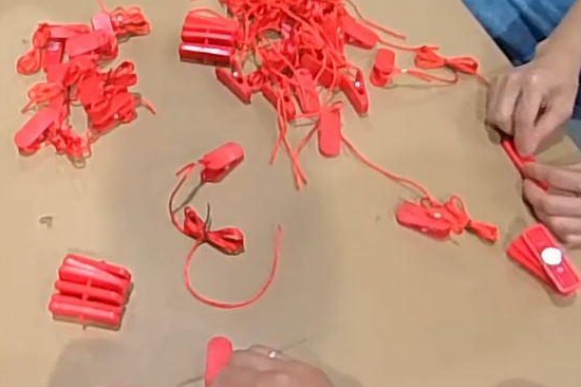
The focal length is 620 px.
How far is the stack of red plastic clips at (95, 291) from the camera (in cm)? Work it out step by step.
Endpoints: (54, 283), (127, 301)
Physical span ≈ 6.4 cm
Span in the image = sqrt((127 - 54)^2 + (301 - 283)^2) = 75 px
Distance = focal length * physical span / span in the image = 620 * 6.4 / 75 = 52.9 cm
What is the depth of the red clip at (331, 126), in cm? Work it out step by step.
Endpoints: (329, 104), (331, 157)
Physical span ≈ 5.3 cm
Span in the image = sqrt((331 - 329)^2 + (157 - 104)^2) = 53 px
Distance = focal length * physical span / span in the image = 620 * 5.3 / 53 = 62.0 cm
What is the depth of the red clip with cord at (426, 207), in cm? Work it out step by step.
Endpoints: (344, 144), (496, 226)
Physical span ≈ 16.3 cm
Span in the image = sqrt((496 - 344)^2 + (226 - 144)^2) = 173 px
Distance = focal length * physical span / span in the image = 620 * 16.3 / 173 = 58.4 cm
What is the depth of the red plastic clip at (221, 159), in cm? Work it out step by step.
Endpoints: (200, 175), (243, 149)
Physical span ≈ 4.8 cm
Span in the image = sqrt((243 - 200)^2 + (175 - 149)^2) = 50 px
Distance = focal length * physical span / span in the image = 620 * 4.8 / 50 = 59.5 cm
